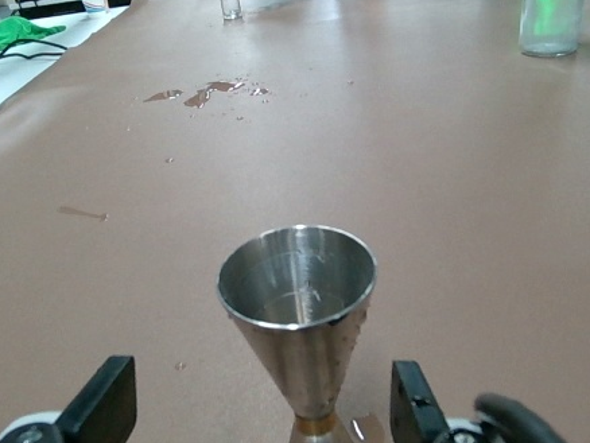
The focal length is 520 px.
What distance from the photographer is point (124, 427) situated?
0.492 feet

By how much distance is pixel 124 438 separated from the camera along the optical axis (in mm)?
150

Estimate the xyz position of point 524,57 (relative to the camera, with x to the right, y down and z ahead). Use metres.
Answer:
(0.305, -0.218, 0.679)

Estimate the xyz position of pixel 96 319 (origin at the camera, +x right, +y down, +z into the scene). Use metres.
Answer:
(-0.126, 0.062, 0.333)

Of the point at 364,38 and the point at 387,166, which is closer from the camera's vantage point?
the point at 387,166

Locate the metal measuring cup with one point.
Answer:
[299,323]

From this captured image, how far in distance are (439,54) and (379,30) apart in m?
0.20

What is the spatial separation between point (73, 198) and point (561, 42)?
2.016ft

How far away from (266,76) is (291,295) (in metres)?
0.62

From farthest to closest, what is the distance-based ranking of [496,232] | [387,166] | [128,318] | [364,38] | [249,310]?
[364,38]
[387,166]
[496,232]
[128,318]
[249,310]

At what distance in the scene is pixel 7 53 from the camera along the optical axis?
121.5 centimetres

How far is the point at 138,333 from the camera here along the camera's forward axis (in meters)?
0.32

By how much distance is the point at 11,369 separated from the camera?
30.4 centimetres

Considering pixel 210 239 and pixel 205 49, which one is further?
pixel 205 49

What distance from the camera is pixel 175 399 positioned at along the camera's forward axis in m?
0.27

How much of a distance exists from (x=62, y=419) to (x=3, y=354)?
226 millimetres

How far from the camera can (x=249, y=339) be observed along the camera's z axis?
0.15m

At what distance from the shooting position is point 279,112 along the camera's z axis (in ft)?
2.02
